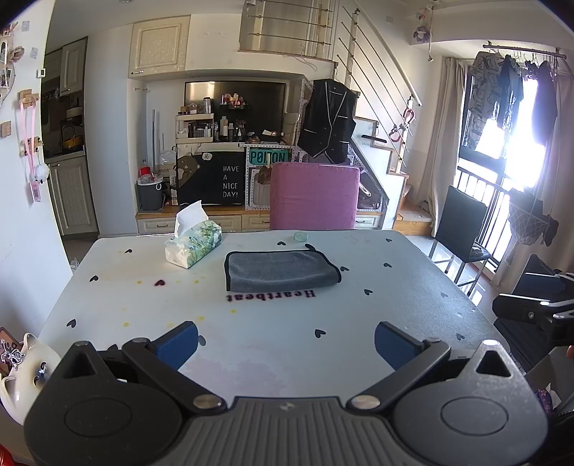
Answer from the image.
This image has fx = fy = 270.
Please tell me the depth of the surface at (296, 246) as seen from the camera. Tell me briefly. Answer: Approximately 3 feet.
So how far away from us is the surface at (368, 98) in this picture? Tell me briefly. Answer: 6 feet or so.
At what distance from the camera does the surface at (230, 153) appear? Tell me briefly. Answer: It's roughly 7 feet from the lens.
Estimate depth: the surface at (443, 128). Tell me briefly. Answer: Depth: 8 feet.
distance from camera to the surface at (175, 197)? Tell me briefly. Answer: It's roughly 7 feet from the lens.
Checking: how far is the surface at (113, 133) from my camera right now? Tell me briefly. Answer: Depth: 5 feet.
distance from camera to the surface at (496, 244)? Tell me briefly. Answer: It's about 7 feet away.
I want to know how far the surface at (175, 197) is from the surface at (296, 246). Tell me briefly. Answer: About 6 feet, straight-line.
